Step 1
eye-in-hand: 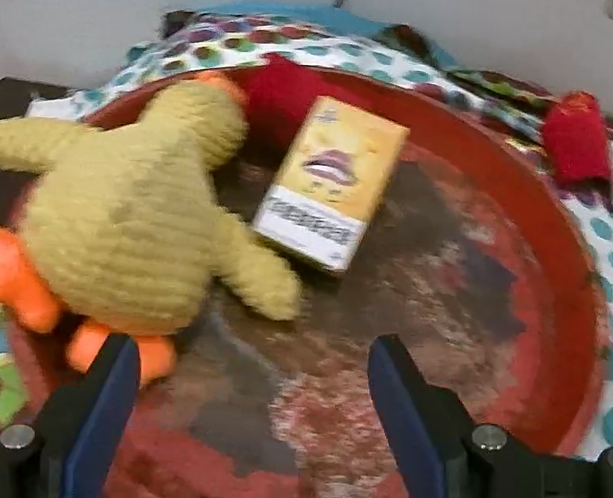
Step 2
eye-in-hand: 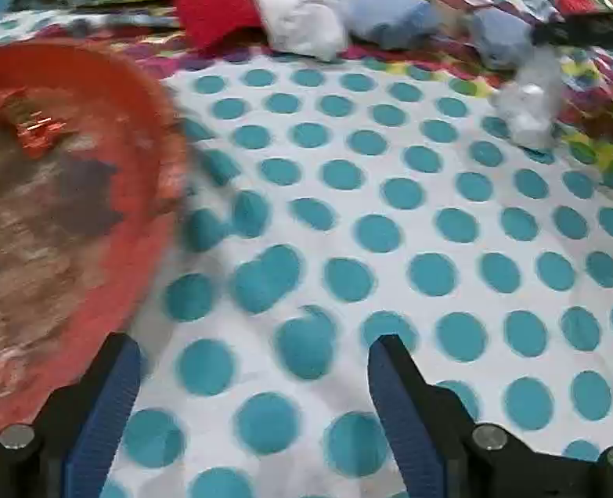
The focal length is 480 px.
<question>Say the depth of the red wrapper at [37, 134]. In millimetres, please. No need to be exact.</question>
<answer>Depth: 252 millimetres.</answer>
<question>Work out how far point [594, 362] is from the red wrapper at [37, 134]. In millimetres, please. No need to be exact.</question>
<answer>I'd say 328 millimetres.</answer>
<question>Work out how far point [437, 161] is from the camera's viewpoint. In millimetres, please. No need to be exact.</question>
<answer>It's roughly 272 millimetres from the lens.</answer>
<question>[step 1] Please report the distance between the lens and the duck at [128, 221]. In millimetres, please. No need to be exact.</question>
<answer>172 millimetres from the camera.</answer>
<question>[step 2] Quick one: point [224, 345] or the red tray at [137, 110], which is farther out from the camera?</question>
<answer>The more distant is the red tray at [137, 110].</answer>
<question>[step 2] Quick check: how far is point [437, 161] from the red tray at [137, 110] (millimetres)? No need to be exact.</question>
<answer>The distance is about 181 millimetres.</answer>
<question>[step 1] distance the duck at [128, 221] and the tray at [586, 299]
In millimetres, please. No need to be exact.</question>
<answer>That's roughly 242 millimetres.</answer>
